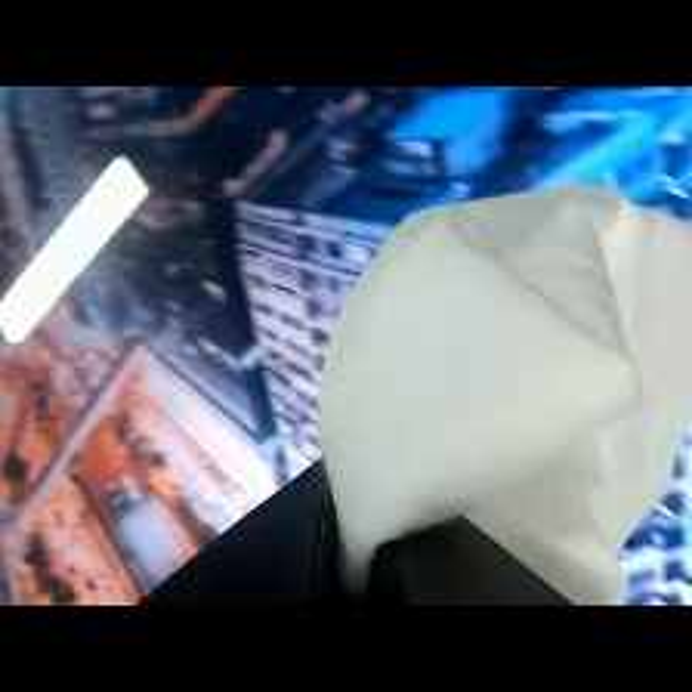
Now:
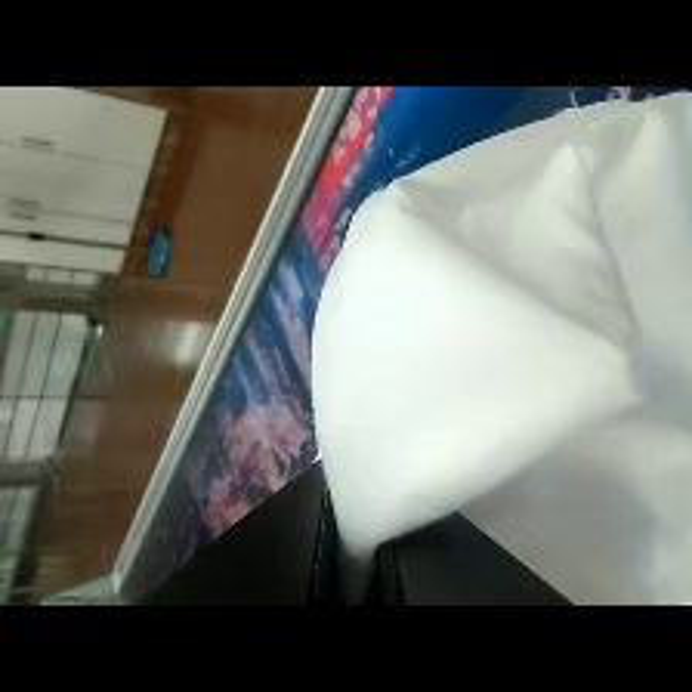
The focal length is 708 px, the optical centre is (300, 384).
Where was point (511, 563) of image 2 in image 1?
on the gripper
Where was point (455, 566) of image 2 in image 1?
on the gripper
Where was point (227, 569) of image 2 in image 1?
on the gripper
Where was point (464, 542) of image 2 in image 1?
on the gripper
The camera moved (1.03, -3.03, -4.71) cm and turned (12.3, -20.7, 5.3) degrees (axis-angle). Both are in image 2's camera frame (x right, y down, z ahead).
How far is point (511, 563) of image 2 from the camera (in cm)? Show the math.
Same point in image 1: it moves with the camera, so can't triangulate
Depth by eye: about 11.5 cm
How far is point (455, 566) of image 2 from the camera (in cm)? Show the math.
Same point in image 1: it moves with the camera, so can't triangulate
Depth by eye: about 11.5 cm
